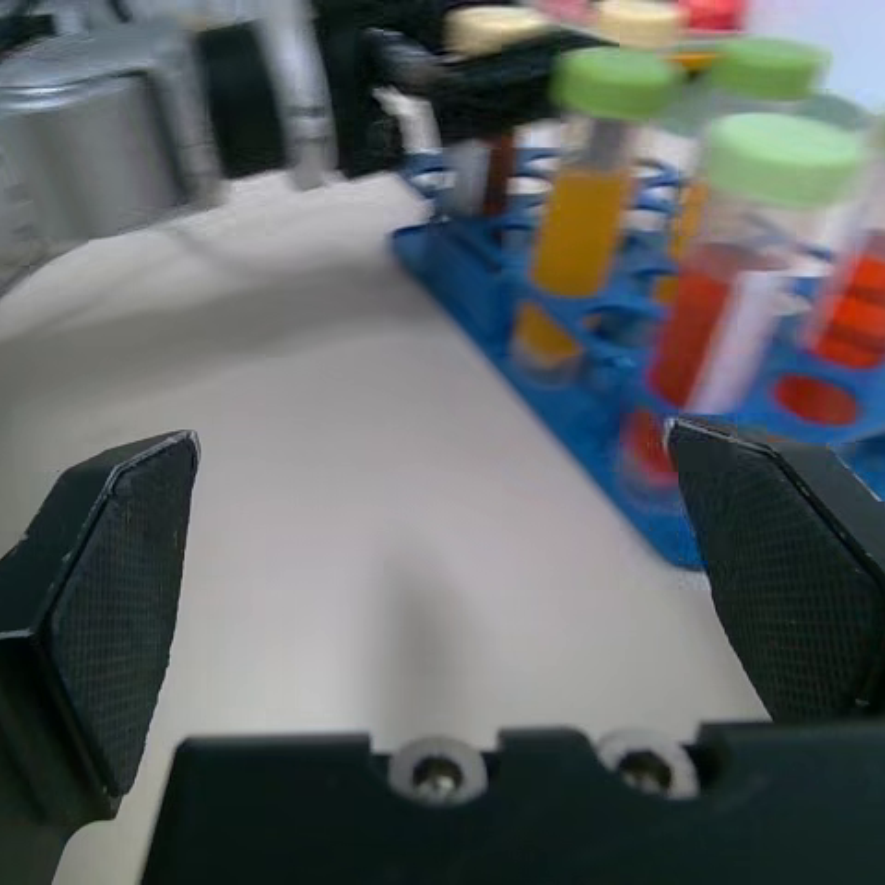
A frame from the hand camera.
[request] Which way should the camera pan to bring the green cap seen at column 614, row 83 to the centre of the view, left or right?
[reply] right
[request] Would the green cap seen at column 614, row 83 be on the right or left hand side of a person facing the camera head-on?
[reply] left
